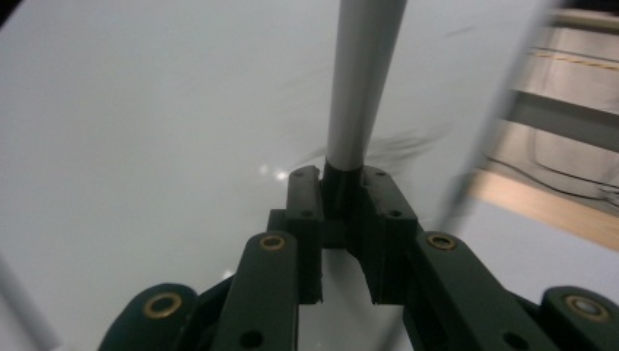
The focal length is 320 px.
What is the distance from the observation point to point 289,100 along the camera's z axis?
14.8 centimetres

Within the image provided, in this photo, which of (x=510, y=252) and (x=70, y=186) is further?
(x=510, y=252)

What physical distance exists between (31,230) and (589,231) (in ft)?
1.502

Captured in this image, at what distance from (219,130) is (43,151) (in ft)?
0.435

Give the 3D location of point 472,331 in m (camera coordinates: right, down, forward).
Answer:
(0.024, 0.023, 0.047)

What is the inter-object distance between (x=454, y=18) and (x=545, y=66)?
1.952 meters

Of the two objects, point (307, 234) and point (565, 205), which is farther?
point (565, 205)

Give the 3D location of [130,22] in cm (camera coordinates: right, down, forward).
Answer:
(-12.2, -10.4, 21.6)

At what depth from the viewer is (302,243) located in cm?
7.6

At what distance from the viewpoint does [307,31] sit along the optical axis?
6.25 inches

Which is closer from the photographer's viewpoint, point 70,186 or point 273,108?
point 273,108

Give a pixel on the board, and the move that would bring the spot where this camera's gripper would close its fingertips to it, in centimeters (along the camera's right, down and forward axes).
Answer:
(146, 110), offset (-10.1, -4.3, 6.7)

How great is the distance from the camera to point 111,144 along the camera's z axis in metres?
0.180

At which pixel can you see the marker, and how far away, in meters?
[361,81], 0.065 meters

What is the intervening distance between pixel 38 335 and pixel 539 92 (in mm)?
1915

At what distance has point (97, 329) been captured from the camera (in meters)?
0.138

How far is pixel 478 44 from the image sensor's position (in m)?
0.126

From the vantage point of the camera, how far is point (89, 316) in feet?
0.467

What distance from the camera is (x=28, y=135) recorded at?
0.212 meters
